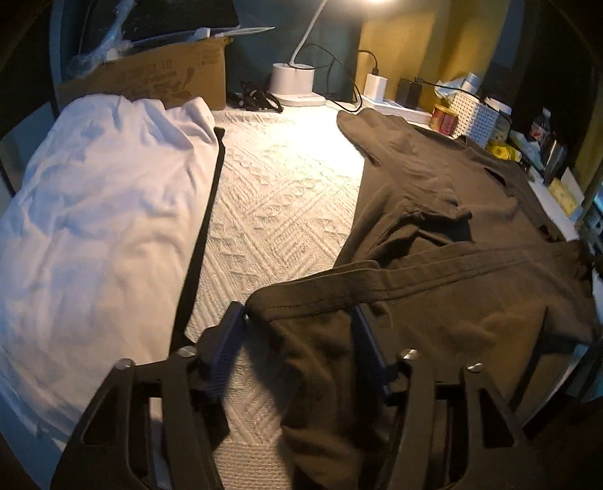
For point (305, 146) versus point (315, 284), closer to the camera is point (315, 284).
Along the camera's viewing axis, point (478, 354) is 11.3 cm out.
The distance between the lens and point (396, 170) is 23.6 cm.
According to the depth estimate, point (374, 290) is 13.5 cm from the camera.
